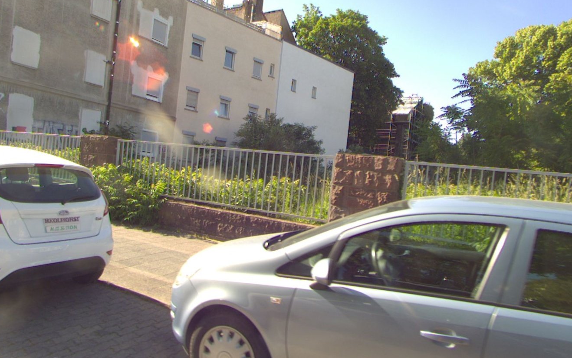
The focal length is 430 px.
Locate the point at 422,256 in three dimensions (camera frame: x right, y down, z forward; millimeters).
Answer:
(1113, 609, 3587)

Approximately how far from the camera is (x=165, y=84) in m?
28.9

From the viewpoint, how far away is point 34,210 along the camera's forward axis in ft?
12.1

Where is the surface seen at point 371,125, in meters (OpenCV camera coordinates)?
(9.48, -5.73, 48.50)

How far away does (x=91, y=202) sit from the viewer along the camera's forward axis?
4173 millimetres

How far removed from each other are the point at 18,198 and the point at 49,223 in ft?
1.12

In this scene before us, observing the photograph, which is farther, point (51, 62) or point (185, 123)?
point (185, 123)

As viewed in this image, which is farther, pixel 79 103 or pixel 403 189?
pixel 79 103

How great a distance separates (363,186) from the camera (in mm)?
6774

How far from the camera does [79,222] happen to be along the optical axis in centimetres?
410

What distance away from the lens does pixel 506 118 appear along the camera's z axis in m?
17.9

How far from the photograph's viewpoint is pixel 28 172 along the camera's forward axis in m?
3.87

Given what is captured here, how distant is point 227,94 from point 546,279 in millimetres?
32381

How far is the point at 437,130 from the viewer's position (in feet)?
66.8

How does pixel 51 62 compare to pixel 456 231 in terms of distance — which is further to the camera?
pixel 51 62

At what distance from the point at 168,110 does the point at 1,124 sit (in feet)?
35.8

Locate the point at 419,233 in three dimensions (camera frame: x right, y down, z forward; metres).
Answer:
(0.76, 0.30, 2.49)

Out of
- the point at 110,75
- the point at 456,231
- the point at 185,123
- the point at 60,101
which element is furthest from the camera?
the point at 185,123

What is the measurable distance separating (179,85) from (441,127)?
58.1 ft

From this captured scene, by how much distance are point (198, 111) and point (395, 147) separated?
106 ft

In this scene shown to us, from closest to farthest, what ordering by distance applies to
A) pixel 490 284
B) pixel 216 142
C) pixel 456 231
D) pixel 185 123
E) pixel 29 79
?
pixel 456 231
pixel 490 284
pixel 29 79
pixel 185 123
pixel 216 142

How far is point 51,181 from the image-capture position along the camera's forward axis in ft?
13.1

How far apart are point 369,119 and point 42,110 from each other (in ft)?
113
